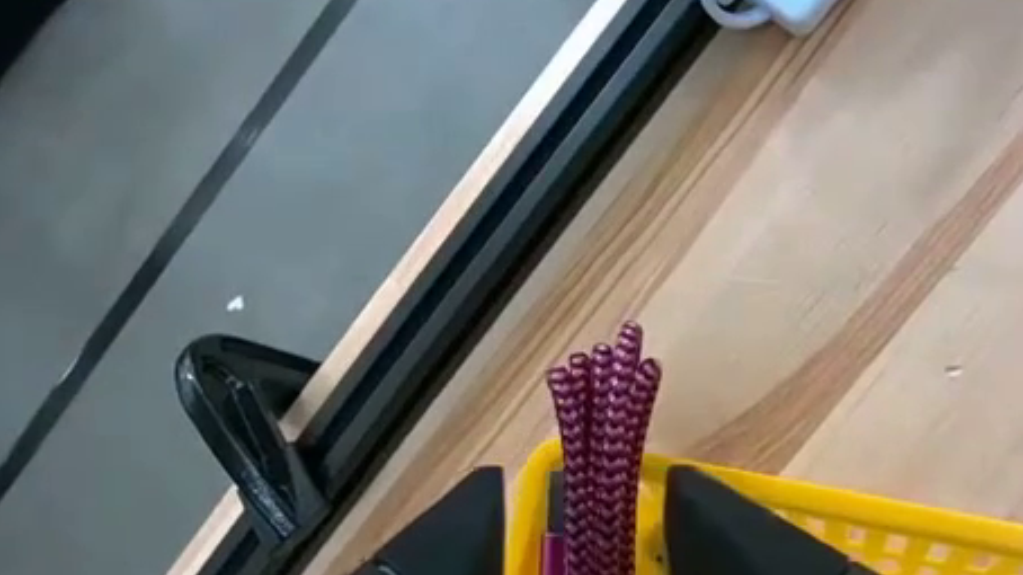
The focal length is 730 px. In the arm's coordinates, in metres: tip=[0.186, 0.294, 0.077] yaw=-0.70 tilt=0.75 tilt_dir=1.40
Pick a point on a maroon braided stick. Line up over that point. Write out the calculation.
Maroon braided stick: pixel (611, 474)
Where the gripper would land: (611, 509)
Error right in the image ≈ 0.000 m
Error up in the image ≈ 0.006 m
Image right, in the arm's axes = (cos(yaw), sin(yaw)) = (cos(-0.70), sin(-0.70)) = (0.765, -0.644)
Image up, in the arm's axes = (-sin(yaw), cos(yaw)) = (0.644, 0.765)
Move = error right × image right + error up × image up = 0.000 × (0.765, -0.644) + 0.006 × (0.644, 0.765) = (0.004, 0.005) m
New position = tip + move = (0.186, 0.294) + (0.004, 0.005) = (0.190, 0.299) m
Length of the move = √(0.004² + 0.005²) = 0.006 m
Lined up before moving (within 0.02 m)? 0.006 < 0.02, so yes
